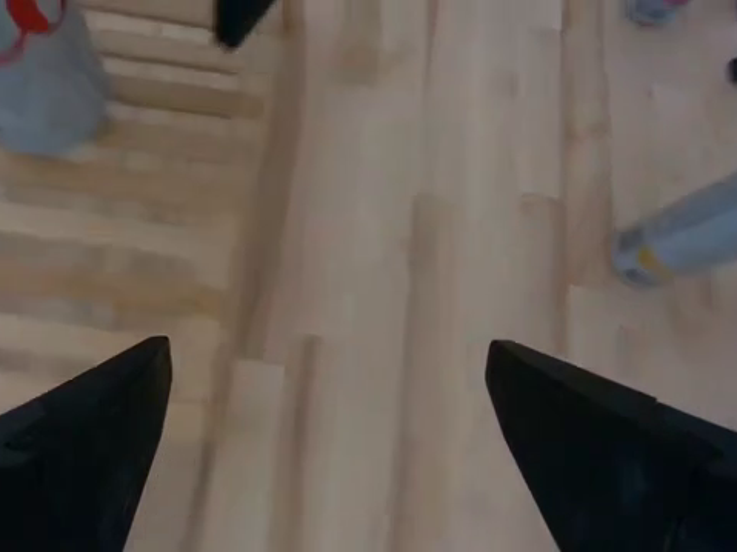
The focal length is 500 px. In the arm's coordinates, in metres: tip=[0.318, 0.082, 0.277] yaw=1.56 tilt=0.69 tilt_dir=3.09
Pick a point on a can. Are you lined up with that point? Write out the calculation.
Can: at (722, 223)
Going straight down, the gripper lands at: (299, 429)
Error right in the picture ≈ 0.284 m
Error up in the picture ≈ 0.127 m
Picture right, in the arm's axes = (cos(yaw), sin(yaw)) = (cos(1.56), sin(1.56)) = (0.011, 1.000)
Picture up, in the arm's axes = (-sin(yaw), cos(yaw)) = (-1.000, 0.011)
Move = error right × picture right + error up × picture up = 0.284 × (0.011, 1.000) + 0.127 × (-1.000, 0.011) = (-0.124, 0.285) m
New position = tip + move = (0.318, 0.082) + (-0.124, 0.285) = (0.194, 0.367) m
Distance to move = √((-0.124)² + 0.285²) = 0.311 m
Lined up (within 0.02 m)? 0.311 ≥ 0.02, so no
